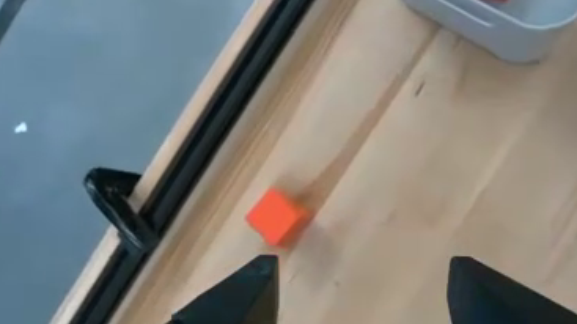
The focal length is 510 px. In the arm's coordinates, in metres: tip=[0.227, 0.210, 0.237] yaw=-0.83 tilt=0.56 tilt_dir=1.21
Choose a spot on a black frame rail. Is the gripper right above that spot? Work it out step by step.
Black frame rail: pixel (220, 125)
Going straight down, the gripper lands at: (444, 271)
Offset right in the picture ≈ -0.163 m
Offset up in the picture ≈ 0.112 m
Picture right, in the arm's axes = (cos(yaw), sin(yaw)) = (cos(-0.83), sin(-0.83)) = (0.675, -0.738)
Picture up, in the arm's axes = (-sin(yaw), cos(yaw)) = (0.738, 0.675)
Move = offset right × picture right + offset up × picture up = -0.163 × (0.675, -0.738) + 0.112 × (0.738, 0.675) = (-0.027, 0.196) m
Target = tip + move = (0.227, 0.210) + (-0.027, 0.196) = (0.200, 0.406) m
Length of the move = √((-0.027)² + 0.196²) = 0.198 m
Lined up (within 0.02 m)? 0.198 ≥ 0.02, so no
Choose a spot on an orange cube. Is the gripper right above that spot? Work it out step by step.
Orange cube: pixel (277, 217)
Going straight down, the gripper lands at: (444, 271)
Offset right in the picture ≈ -0.111 m
Offset up in the picture ≈ 0.038 m
Picture right, in the arm's axes = (cos(yaw), sin(yaw)) = (cos(-0.83), sin(-0.83)) = (0.675, -0.738)
Picture up, in the arm's axes = (-sin(yaw), cos(yaw)) = (0.738, 0.675)
Move = offset right × picture right + offset up × picture up = -0.111 × (0.675, -0.738) + 0.038 × (0.738, 0.675) = (-0.047, 0.108) m
Target = tip + move = (0.227, 0.210) + (-0.047, 0.108) = (0.180, 0.318) m
Length of the move = √((-0.047)² + 0.108²) = 0.118 m
Lined up (within 0.02 m)? 0.118 ≥ 0.02, so no
